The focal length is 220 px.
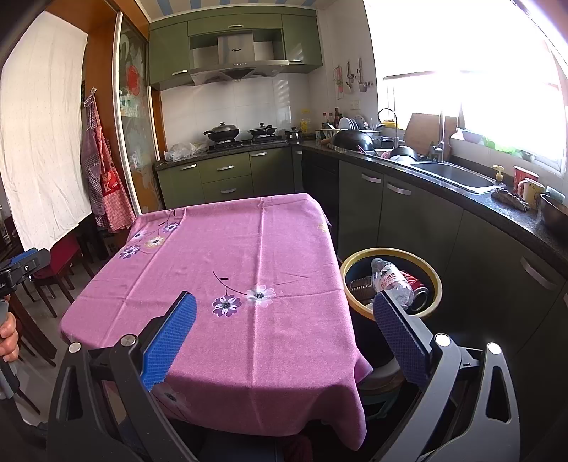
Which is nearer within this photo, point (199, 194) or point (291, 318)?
point (291, 318)

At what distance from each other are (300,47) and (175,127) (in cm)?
154.6

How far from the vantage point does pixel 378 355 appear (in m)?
0.407

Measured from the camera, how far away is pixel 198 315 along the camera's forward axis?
0.321m

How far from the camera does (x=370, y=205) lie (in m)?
0.944

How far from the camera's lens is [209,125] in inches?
80.27

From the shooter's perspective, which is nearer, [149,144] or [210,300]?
[210,300]

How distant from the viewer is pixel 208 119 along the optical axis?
2.008 meters

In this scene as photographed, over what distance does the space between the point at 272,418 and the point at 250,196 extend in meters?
1.906

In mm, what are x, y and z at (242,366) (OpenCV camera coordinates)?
(-50, 168, 240)

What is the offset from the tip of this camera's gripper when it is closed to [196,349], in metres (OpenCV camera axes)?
(-0.121, 0.124, 0.131)

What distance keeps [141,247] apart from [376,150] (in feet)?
4.151

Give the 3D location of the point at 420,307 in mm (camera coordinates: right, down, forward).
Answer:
(290, 152, 373)

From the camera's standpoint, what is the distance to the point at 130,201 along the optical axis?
1.228 meters

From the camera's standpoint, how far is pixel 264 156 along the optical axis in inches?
74.18

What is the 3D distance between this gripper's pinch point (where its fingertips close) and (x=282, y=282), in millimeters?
249

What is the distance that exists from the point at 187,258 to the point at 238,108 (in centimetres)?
212.9

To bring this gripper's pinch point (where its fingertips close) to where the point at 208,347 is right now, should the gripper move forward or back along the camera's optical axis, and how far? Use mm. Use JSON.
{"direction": "forward", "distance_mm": 136}

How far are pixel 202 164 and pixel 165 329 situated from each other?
1.939 metres

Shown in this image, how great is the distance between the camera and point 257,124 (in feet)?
7.080

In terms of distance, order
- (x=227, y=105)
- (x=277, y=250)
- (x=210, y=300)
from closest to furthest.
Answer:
(x=210, y=300) → (x=277, y=250) → (x=227, y=105)

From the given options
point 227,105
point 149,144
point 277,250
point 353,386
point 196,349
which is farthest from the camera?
point 227,105

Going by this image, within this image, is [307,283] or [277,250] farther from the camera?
[277,250]

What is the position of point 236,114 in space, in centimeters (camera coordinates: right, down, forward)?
(-49.2, -128.9, 206.6)

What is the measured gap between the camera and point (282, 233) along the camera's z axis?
52.5cm

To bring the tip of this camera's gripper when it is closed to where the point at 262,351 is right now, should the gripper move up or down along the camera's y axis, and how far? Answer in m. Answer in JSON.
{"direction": "down", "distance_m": 0.117}

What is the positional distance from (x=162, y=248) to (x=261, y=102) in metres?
2.147
